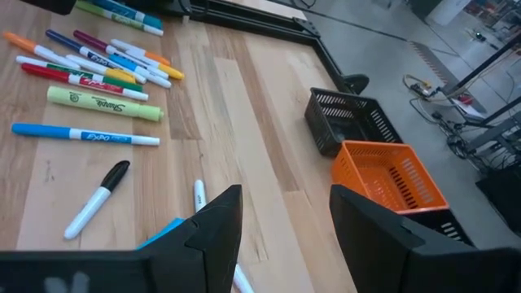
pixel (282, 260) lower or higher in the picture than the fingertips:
lower
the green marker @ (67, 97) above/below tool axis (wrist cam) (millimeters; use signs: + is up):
5
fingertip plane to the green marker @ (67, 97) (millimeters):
200
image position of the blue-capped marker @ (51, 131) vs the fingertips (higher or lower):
higher
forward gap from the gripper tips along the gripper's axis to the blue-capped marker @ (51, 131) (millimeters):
161
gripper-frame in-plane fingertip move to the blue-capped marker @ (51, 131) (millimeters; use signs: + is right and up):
-227, -23
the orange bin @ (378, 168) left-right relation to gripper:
right
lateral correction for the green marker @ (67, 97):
left
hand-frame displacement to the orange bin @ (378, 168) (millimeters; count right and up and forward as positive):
192, -137, 318
